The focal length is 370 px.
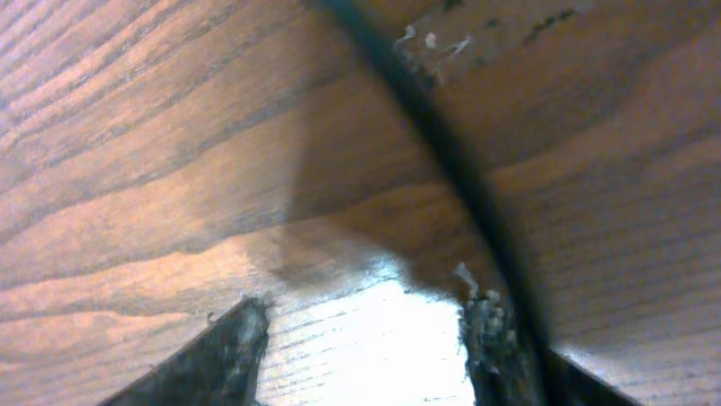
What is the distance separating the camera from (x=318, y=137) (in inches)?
3.75

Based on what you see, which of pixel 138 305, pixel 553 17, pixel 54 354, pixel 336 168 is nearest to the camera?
pixel 553 17

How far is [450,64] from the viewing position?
8.2 cm

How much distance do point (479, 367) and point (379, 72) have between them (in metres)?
0.072

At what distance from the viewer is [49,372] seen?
0.157m

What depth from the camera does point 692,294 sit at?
0.265 ft

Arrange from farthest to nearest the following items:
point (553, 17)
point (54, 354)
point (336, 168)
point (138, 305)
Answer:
point (54, 354) → point (138, 305) → point (336, 168) → point (553, 17)

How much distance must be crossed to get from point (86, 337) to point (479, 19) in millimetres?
176

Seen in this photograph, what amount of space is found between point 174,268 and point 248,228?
0.034 meters

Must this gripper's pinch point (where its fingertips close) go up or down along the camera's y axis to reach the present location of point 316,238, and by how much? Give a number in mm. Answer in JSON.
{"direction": "up", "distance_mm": 24}

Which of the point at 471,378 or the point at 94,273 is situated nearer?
the point at 471,378

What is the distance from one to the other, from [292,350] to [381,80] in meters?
0.086

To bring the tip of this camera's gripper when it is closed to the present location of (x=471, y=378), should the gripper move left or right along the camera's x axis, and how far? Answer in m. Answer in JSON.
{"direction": "right", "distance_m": 0.029}

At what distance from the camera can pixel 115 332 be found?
0.452ft

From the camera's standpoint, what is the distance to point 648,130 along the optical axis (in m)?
0.075

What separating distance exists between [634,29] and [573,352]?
0.074m

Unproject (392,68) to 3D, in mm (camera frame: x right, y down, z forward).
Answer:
(8, -31, 86)

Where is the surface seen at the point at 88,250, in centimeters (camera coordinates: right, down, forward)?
(-9.7, 1.8, 13.0)

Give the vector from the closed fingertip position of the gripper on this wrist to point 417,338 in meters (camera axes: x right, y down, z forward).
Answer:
(0.017, 0.004, 0.008)

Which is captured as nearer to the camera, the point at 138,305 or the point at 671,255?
the point at 671,255

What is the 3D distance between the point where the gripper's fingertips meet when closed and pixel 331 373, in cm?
2.8

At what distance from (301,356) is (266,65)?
87mm

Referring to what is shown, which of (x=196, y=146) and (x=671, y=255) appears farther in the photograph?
(x=196, y=146)

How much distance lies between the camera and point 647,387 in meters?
0.089

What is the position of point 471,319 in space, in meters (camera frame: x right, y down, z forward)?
(0.028, 0.029, 0.089)

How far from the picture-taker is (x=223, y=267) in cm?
11.5

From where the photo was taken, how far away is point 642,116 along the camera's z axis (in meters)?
0.075
